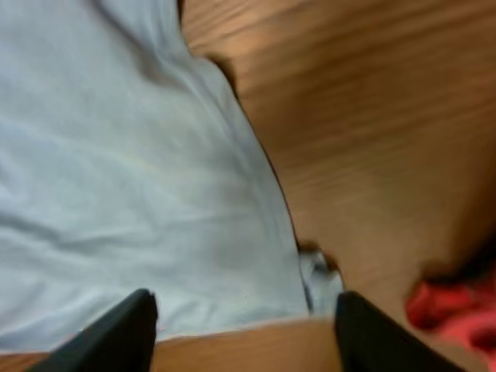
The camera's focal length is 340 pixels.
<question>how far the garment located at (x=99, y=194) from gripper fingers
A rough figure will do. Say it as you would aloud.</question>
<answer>One hundred forty-six millimetres</answer>
